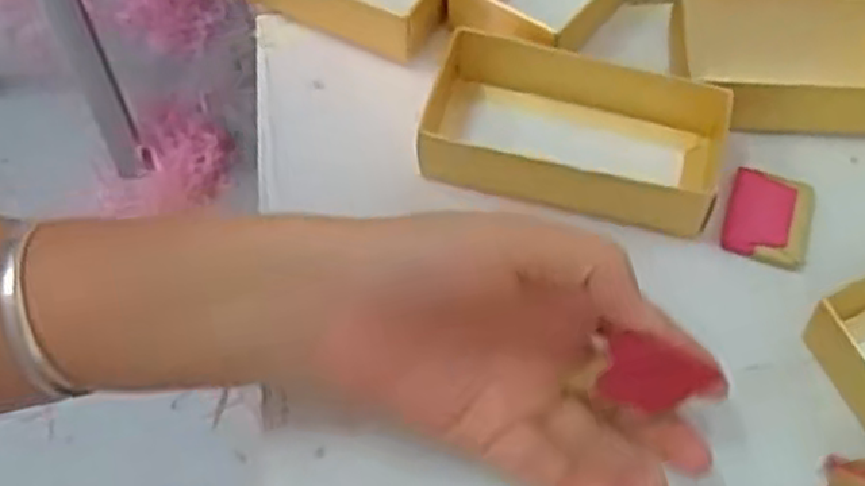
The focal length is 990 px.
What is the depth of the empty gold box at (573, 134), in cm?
39.5
